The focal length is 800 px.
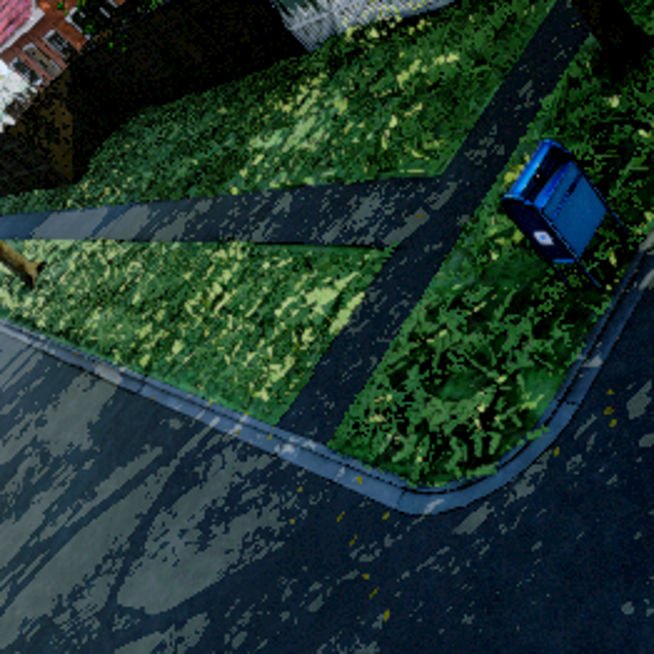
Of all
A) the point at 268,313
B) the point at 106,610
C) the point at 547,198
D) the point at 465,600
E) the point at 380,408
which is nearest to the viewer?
the point at 465,600

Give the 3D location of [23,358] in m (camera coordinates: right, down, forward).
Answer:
(-6.82, 0.84, 20.50)

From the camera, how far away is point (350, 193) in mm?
12586

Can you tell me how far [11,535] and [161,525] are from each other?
180 inches

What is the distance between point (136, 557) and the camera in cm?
1050

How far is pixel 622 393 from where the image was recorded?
20.6 ft

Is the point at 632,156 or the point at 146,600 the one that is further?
the point at 146,600

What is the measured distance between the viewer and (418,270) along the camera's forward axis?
985 cm

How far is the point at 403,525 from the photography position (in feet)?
23.8

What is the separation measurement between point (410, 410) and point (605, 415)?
2.40 m

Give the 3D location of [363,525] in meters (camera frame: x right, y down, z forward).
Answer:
(0.39, 1.93, 7.66)

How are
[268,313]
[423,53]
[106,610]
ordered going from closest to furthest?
[106,610], [268,313], [423,53]

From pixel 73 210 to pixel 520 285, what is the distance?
21.1 meters

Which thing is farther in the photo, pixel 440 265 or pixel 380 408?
pixel 440 265

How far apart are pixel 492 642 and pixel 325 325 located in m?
5.59

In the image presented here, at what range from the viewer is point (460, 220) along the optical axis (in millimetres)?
9845

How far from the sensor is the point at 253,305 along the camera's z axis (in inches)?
496

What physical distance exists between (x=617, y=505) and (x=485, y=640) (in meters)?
1.43

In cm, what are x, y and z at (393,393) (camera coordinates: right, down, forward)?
(76, 73, 854)

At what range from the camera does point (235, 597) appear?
8.43 meters

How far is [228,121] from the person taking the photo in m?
19.9

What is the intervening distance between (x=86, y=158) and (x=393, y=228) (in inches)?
796

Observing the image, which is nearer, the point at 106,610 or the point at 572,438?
the point at 572,438
